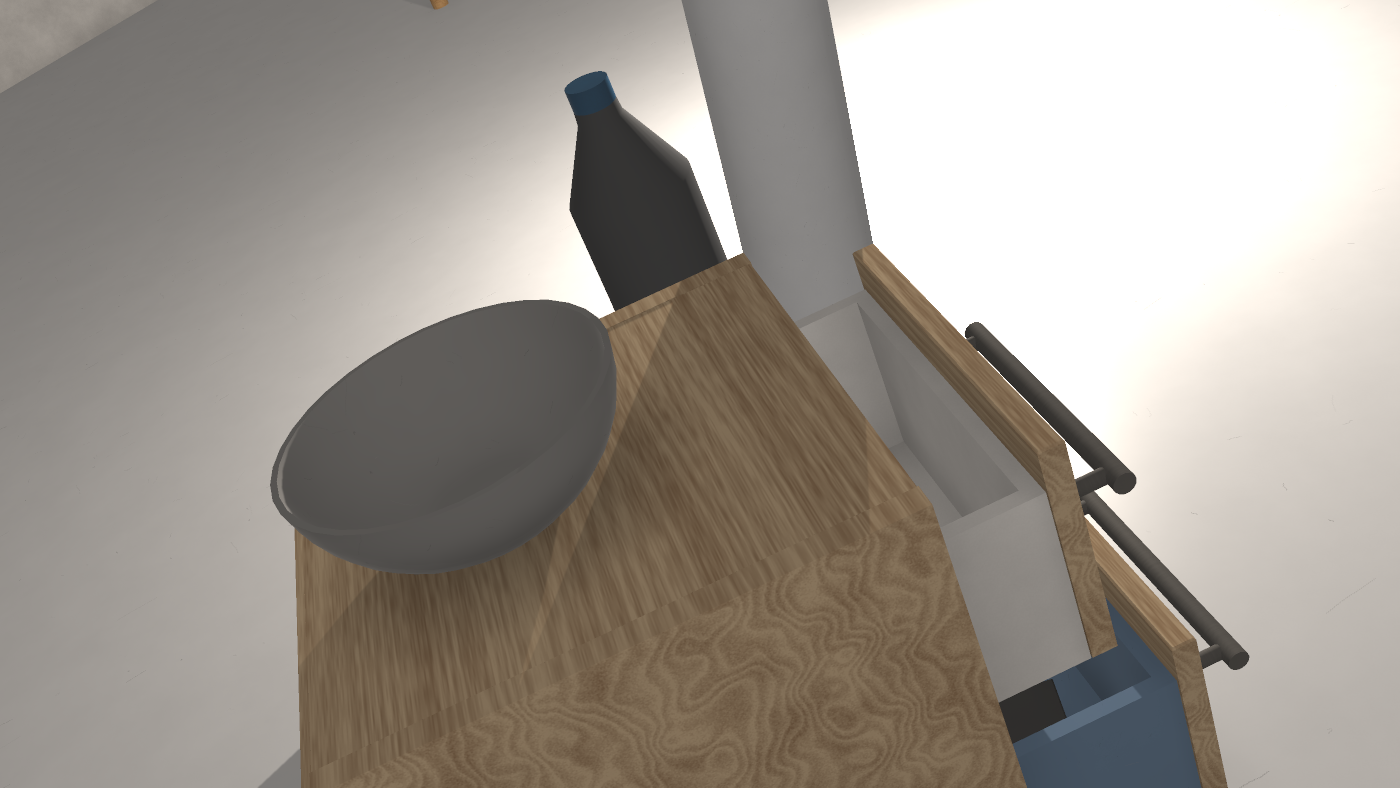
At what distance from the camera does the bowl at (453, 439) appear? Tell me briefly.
The depth of the bowl at (453, 439) is 64.4 cm.

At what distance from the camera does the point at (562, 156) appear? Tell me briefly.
The depth of the point at (562, 156) is 167.0 cm.

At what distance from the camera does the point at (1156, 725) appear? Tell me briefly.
The depth of the point at (1156, 725) is 63.6 cm.

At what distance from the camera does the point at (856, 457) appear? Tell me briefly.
The depth of the point at (856, 457) is 55.1 cm.

